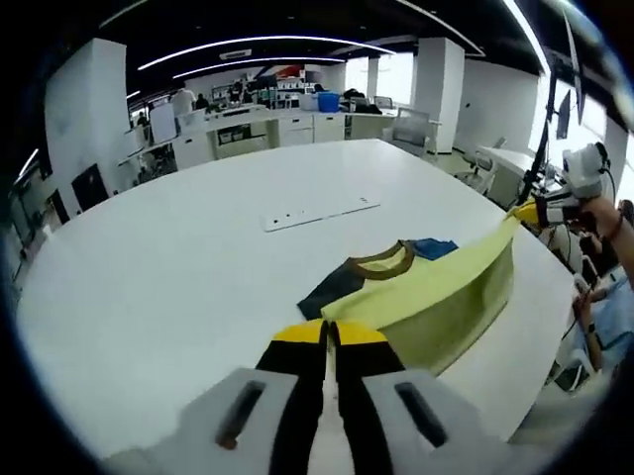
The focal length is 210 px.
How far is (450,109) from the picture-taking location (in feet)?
9.971

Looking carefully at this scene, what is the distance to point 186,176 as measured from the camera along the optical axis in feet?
2.301

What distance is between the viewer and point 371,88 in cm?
469.8

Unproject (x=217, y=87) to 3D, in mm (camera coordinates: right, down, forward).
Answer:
(-2943, -3988, 4057)

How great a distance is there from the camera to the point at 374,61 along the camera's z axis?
4.199 m

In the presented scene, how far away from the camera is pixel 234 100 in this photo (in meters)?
4.399

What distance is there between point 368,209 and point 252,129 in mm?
4438

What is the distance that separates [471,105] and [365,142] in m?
4.210

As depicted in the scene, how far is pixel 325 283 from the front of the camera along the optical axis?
0.324 metres

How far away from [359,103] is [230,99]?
4.109 metres

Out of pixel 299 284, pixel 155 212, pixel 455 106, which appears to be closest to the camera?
pixel 299 284

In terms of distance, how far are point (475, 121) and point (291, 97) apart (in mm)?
4507

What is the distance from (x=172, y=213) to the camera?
1.620 ft

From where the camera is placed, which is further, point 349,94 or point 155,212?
point 349,94

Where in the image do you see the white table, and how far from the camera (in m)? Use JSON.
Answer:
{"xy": [168, 267], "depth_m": 0.344}

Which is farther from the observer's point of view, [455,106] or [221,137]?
[221,137]

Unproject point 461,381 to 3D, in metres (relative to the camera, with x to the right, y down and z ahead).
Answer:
(0.185, 0.201, 0.187)

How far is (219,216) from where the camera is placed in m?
0.477
